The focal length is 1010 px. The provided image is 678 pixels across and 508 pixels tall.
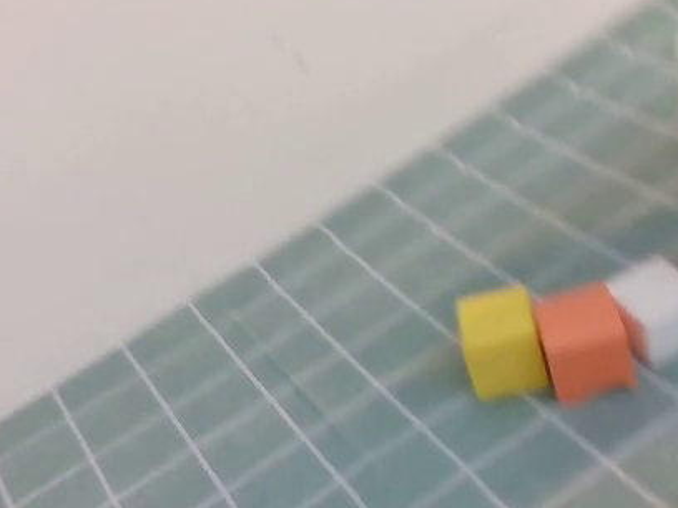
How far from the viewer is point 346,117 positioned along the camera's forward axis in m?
0.648

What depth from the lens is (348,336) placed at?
1.829ft

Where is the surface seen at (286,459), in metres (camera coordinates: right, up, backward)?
(-0.026, -0.102, -0.497)

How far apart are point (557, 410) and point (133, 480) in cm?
21.9

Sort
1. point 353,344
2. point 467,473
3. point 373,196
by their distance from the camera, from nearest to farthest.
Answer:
point 467,473 < point 353,344 < point 373,196

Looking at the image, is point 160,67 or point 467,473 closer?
point 467,473

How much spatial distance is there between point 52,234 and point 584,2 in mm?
396

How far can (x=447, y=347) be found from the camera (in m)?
0.524

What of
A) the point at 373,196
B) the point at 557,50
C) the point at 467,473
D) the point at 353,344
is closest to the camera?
the point at 467,473

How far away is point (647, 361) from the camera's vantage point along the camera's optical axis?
467 mm

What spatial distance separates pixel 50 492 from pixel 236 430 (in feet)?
0.342

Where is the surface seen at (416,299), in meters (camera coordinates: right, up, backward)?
(0.043, -0.026, -0.564)

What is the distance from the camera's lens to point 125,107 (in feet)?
1.877

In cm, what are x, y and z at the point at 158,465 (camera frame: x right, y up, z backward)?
(-9.4, -11.0, -52.2)

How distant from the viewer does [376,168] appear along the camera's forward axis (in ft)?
2.216

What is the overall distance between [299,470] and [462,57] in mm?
321

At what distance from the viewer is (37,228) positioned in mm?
572

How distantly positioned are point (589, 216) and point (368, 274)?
5.15 inches

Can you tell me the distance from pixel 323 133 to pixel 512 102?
145mm

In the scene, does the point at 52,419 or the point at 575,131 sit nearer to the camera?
the point at 52,419

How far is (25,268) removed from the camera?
577 millimetres

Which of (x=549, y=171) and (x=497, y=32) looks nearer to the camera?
(x=549, y=171)

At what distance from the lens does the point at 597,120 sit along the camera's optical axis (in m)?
0.650
